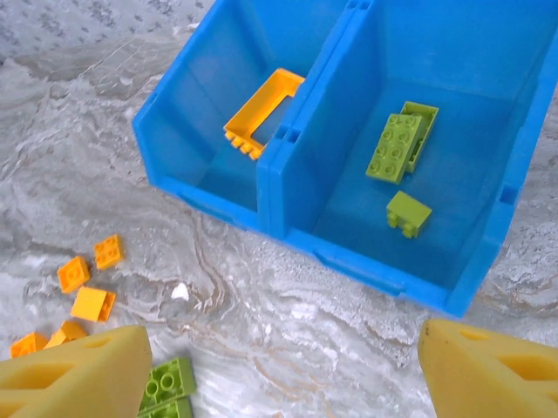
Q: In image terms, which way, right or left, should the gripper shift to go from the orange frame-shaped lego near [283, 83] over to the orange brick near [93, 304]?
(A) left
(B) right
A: (A) left
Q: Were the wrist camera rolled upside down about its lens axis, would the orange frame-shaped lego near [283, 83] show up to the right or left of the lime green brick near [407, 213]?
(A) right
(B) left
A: (A) right
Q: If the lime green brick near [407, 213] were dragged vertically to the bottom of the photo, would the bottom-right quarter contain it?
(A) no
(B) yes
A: (B) yes
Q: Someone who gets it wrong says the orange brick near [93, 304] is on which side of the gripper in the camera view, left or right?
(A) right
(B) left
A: (A) right
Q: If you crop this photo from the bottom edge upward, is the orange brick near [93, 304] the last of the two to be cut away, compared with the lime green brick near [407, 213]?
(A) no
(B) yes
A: (A) no
